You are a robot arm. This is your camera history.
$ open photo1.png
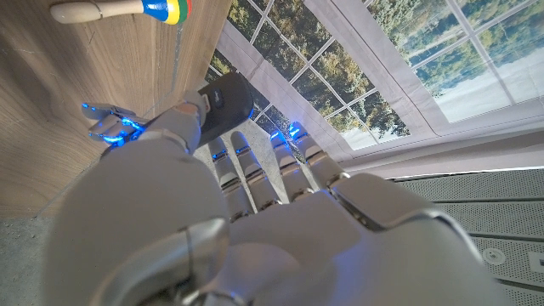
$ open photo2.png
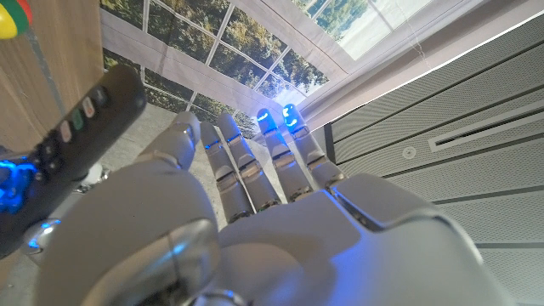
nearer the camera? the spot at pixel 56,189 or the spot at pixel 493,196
spot at pixel 56,189
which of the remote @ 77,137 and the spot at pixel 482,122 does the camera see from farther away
spot at pixel 482,122
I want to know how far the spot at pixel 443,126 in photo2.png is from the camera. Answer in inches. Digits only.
42.0
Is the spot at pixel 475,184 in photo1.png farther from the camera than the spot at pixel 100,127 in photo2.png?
yes
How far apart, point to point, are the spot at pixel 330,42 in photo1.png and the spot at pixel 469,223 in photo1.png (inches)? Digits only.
48.1
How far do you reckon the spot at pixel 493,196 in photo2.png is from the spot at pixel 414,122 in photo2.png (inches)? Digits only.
19.3
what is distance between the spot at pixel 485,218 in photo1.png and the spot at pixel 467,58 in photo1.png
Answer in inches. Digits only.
40.4
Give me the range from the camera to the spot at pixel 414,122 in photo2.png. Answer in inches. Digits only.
46.5
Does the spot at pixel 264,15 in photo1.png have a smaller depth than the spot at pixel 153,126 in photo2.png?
yes
